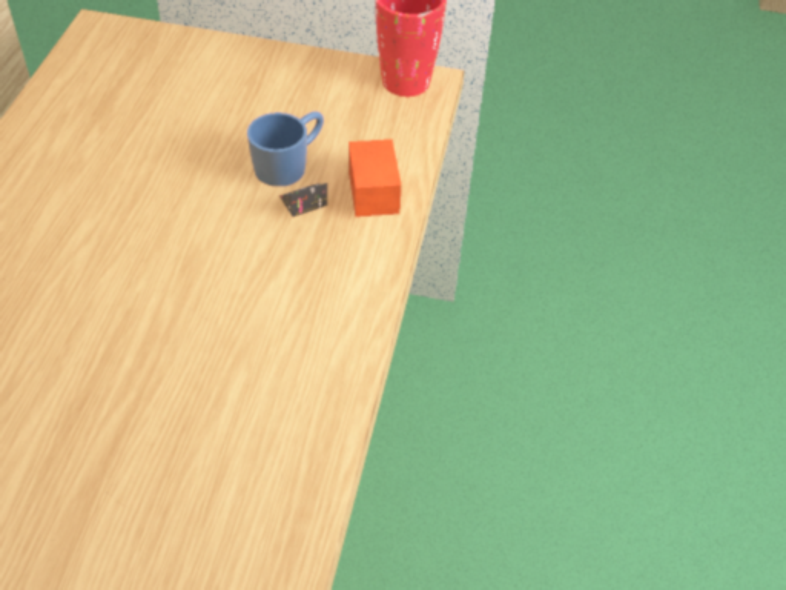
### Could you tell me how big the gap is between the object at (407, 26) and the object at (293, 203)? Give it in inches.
8.0

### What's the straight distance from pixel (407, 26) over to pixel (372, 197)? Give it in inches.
9.3

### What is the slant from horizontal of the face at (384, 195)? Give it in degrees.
90

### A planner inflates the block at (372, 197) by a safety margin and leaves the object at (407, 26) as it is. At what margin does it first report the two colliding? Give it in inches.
5.3

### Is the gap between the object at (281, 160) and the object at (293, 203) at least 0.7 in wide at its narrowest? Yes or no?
no

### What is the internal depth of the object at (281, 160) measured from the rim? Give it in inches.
2.2

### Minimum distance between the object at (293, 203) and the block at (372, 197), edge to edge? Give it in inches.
1.2

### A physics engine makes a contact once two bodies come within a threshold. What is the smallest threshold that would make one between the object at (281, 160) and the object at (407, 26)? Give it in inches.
4.9

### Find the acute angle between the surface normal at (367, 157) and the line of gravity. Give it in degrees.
0

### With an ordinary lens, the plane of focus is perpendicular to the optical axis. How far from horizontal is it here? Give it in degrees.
40

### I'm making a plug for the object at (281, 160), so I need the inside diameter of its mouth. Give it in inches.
2.5

